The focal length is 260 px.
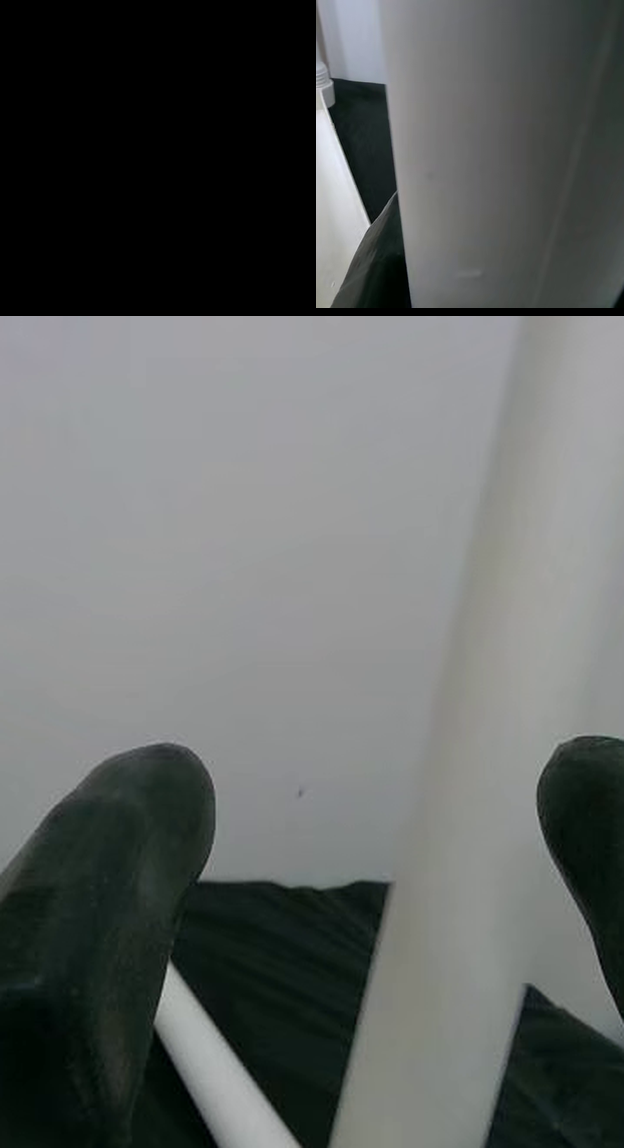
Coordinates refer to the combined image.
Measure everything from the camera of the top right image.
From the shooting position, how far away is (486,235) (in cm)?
6.3

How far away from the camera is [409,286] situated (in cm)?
6.5

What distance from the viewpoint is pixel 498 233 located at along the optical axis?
0.062 m

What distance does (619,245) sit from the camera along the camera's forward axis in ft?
0.218

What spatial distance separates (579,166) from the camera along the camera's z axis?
0.183ft

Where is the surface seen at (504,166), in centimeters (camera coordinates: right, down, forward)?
(0.7, 0.3, 5.6)

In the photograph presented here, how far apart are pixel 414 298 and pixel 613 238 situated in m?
0.052

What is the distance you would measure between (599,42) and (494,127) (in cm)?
2.4

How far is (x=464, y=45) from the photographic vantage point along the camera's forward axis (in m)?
0.049

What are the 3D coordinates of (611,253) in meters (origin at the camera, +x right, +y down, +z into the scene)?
(0.035, 0.025, 0.067)

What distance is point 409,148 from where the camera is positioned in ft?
0.197

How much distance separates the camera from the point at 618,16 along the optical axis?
0.045 meters

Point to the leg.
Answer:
(509,154)

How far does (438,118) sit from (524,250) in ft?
0.125
